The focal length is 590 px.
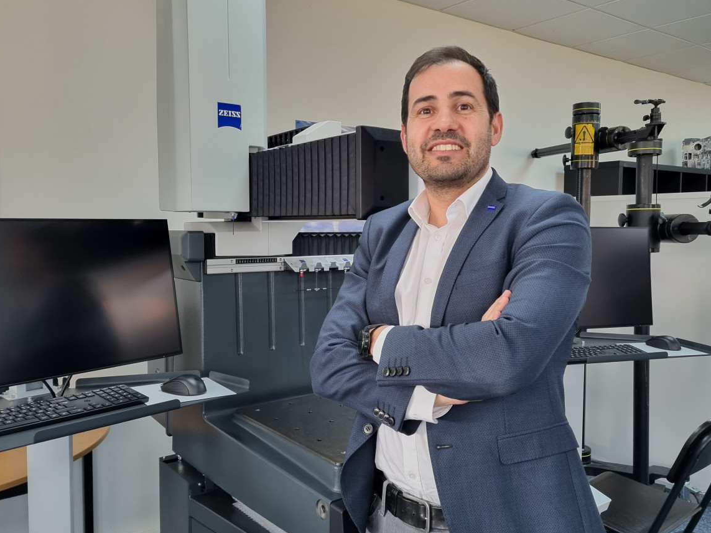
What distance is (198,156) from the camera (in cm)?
147

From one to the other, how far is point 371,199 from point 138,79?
1636mm

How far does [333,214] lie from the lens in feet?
4.07

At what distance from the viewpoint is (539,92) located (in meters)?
3.93

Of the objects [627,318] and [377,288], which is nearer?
[377,288]

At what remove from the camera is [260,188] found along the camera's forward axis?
152 centimetres

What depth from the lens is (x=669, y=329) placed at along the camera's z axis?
2967 millimetres

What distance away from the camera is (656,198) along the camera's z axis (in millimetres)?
2932

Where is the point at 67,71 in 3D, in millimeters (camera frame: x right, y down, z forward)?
(-1085, -735, 2229)

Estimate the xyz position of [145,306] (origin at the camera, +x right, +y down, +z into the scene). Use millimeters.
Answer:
(-478, 92, 1352)

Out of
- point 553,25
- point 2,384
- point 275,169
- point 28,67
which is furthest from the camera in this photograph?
point 553,25

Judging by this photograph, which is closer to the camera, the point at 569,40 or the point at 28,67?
the point at 28,67

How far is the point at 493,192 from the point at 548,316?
11.0 inches

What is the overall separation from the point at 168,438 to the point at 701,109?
5267mm

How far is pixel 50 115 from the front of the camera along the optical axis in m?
2.21

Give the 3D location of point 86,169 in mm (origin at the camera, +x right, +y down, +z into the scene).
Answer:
(-1038, -376, 2290)

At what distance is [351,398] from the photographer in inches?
43.2

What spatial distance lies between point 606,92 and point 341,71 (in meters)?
2.40

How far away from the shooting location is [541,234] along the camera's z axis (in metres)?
1.01

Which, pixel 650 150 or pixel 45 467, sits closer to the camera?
pixel 45 467

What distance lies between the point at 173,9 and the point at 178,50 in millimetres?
100

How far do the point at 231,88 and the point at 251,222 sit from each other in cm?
35

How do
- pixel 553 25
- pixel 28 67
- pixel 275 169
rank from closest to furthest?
pixel 275 169
pixel 28 67
pixel 553 25
